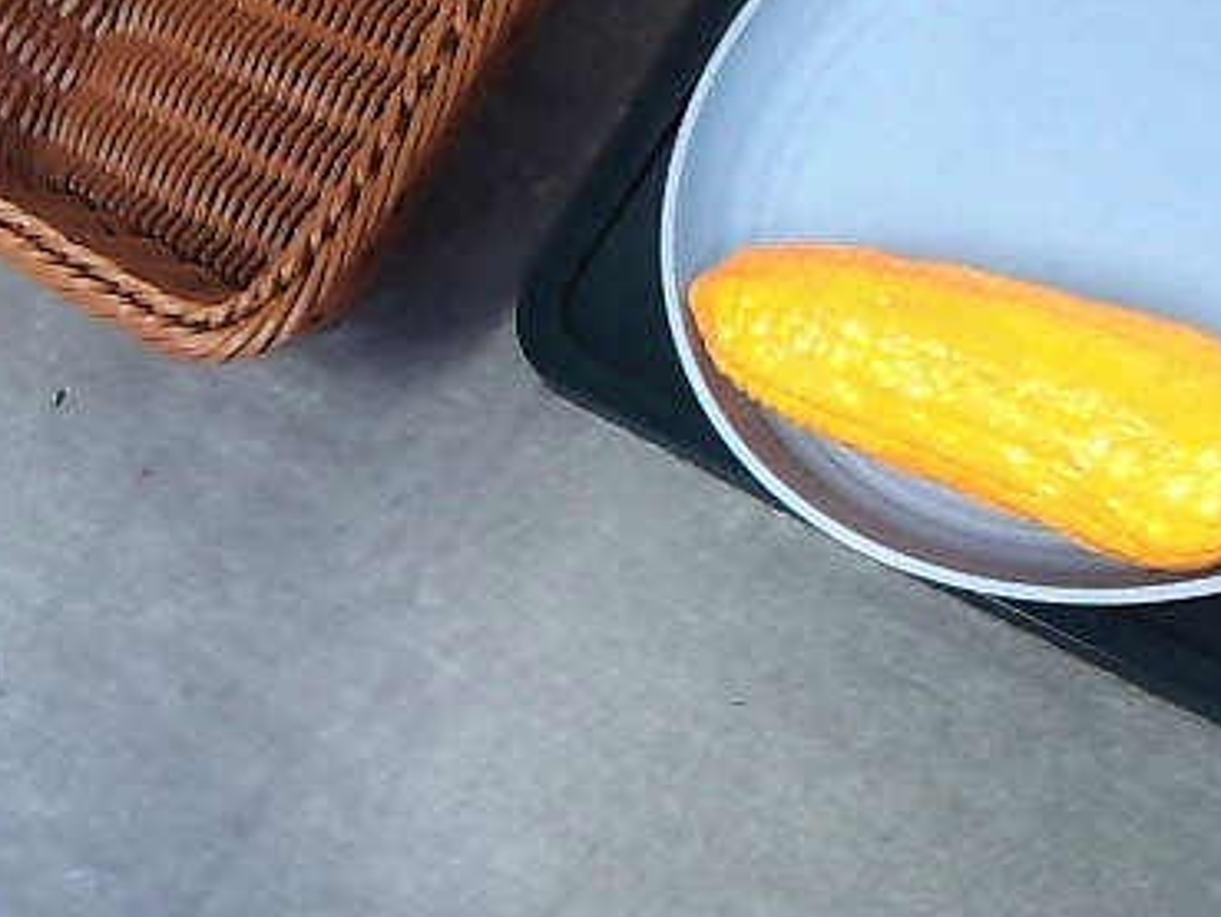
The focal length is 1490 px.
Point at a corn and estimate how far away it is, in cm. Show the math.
Location: (1120, 428)
Opposite edges: (965, 491), (1033, 286)
Size in pixels = sqrt((1033 - 965)**2 + (491 - 286)**2) = 216 px
True size ~ 4.5 cm
Distance from the camera = focal length * true size / size in pixels = 1490 * 4.5 / 216 = 31.0 cm
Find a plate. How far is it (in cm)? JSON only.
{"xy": [1186, 100], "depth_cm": 35.1}
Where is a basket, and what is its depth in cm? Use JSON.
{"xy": [180, 107], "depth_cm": 45.8}
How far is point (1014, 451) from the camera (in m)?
0.312
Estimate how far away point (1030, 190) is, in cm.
36.0
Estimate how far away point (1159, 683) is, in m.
0.320
